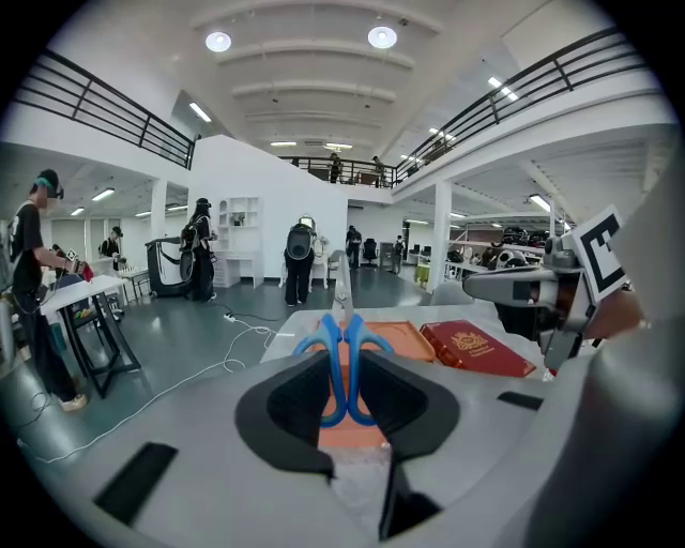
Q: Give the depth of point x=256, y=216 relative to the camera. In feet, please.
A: Roughly 10.1ft.
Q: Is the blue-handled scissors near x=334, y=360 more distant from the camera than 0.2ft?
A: Yes
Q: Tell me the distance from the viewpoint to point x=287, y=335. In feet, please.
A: Depth: 1.4ft.
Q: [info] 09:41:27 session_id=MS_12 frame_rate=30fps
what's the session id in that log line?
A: MS_12
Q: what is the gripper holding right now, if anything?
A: it's holding a pair of scissors by the blue handles.
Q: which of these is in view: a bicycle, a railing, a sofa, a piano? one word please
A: railing
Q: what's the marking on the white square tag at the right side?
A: a black and white square code pattern
